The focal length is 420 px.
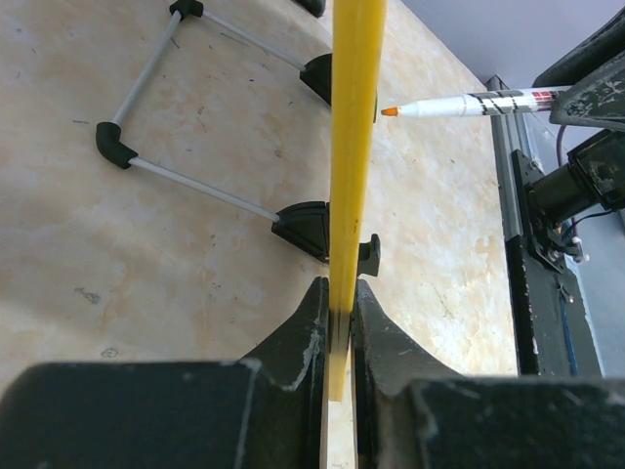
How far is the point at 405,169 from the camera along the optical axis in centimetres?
38.8

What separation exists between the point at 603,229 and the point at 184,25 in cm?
71.9

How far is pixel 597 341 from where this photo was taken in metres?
0.461

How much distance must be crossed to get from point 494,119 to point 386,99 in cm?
28.3

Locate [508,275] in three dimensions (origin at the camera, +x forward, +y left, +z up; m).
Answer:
(0.438, -0.210, -0.043)

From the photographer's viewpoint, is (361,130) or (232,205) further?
(232,205)

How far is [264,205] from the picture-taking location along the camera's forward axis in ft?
0.862

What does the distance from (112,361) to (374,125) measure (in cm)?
29.9

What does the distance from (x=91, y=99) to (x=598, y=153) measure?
1.564ft

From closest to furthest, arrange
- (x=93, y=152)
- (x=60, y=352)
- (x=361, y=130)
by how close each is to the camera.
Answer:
(x=361, y=130), (x=60, y=352), (x=93, y=152)

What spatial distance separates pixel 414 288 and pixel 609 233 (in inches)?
23.26

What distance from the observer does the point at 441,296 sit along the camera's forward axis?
331 mm

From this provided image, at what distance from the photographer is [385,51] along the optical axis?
49.0 centimetres

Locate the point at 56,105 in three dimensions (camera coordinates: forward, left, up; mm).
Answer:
(212, 125, 63)

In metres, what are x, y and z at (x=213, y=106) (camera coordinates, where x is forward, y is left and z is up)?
(0.276, 0.063, 0.083)

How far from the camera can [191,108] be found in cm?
26.4

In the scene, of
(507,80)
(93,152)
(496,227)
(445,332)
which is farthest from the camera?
(507,80)

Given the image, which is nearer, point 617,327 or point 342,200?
point 342,200

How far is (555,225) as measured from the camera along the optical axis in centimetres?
51.3

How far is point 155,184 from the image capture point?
225 mm

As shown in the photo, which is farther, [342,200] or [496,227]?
[496,227]

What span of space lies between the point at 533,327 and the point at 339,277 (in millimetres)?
362

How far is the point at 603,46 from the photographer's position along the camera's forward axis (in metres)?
0.174
